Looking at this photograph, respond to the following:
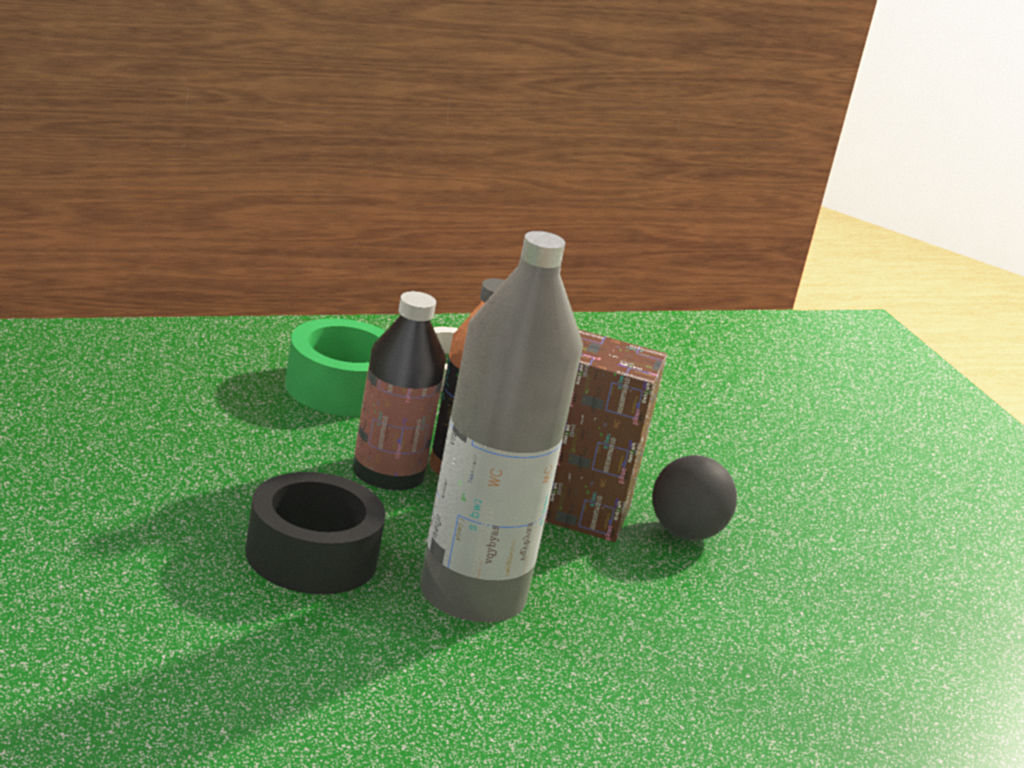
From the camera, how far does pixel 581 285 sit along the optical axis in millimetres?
2253

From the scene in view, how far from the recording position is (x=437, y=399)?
1606mm

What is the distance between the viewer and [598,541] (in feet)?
5.28

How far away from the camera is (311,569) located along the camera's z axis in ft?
4.75

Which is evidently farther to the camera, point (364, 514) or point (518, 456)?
point (364, 514)

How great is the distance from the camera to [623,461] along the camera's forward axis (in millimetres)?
1578

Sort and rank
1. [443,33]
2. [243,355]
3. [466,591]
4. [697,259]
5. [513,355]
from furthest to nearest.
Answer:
[697,259] > [443,33] > [243,355] > [466,591] > [513,355]

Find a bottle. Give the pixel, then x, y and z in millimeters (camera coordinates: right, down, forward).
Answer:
(503, 441), at (-6, 43, 1394)

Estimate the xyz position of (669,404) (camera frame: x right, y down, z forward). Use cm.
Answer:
(15.8, 2.1, 187.1)

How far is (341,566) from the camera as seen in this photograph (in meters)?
1.46

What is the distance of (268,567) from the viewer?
4.790ft

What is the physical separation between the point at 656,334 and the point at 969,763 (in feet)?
2.35

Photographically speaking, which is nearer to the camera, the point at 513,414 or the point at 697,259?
the point at 513,414

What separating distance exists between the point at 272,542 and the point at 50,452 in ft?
0.82

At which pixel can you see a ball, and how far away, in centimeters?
(694,497), 159.4 centimeters

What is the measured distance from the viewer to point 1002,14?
4.59 metres

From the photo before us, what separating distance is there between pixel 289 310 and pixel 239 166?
0.627ft

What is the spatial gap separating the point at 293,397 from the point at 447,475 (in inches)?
13.69

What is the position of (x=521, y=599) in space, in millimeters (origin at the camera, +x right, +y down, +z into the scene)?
(8, 171, 1481)
